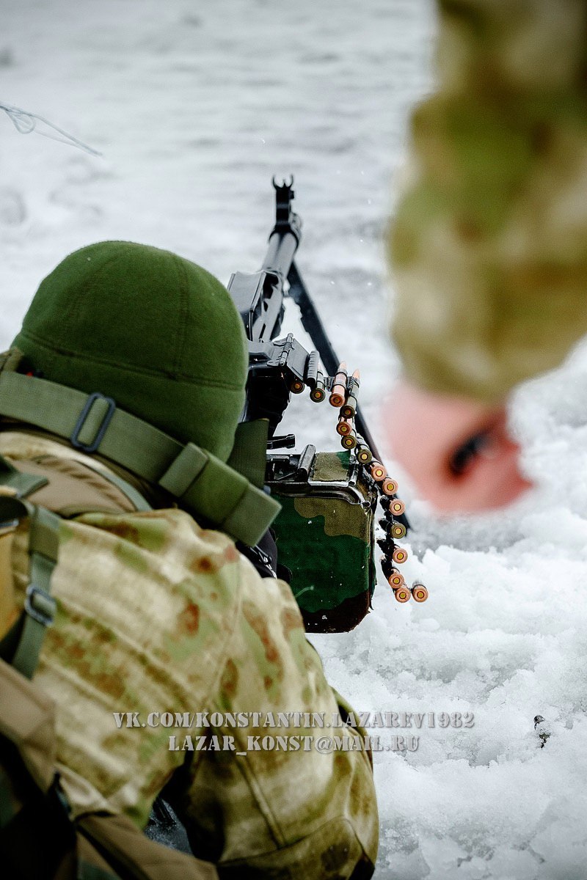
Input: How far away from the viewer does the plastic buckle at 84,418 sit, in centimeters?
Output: The camera is 103.0cm from the plastic buckle at 84,418.
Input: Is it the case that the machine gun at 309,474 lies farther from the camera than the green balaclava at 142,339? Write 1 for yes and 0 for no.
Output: 1
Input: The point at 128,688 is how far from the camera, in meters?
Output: The depth is 0.942m.
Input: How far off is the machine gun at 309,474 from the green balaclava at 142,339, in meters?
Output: That's roughly 0.554m.
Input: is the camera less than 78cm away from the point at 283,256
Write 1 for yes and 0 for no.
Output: 0
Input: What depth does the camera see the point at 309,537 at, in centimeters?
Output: Estimated at 155.6cm.
